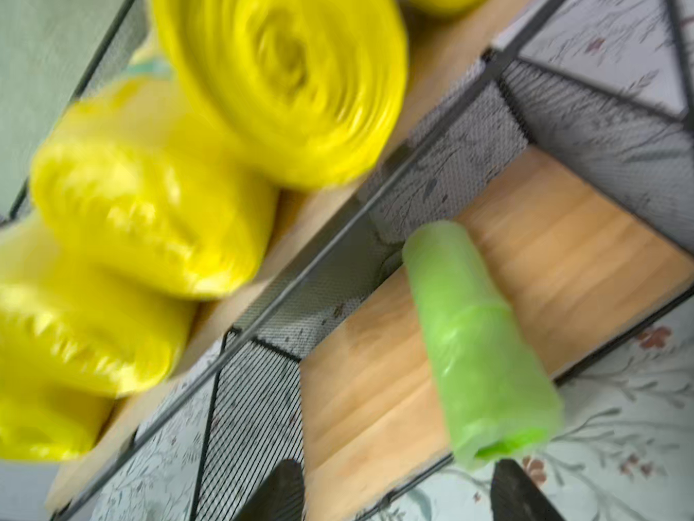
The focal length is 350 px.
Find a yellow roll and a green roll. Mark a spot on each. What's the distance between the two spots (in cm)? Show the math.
Yellow roll: pixel (288, 55), depth ≈ 6.9 cm
Green roll: pixel (500, 400), depth ≈ 15.3 cm
Difference across the image ≈ 11.4 cm
Depth difference = 15.3 - 6.9 = 8.4 cm
Total distance = √(difference across the image² + depth difference²) = √(11.4² + 8.4²) = 14.2 cm
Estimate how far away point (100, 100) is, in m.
0.08
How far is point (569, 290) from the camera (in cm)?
19.7
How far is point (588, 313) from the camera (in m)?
0.18
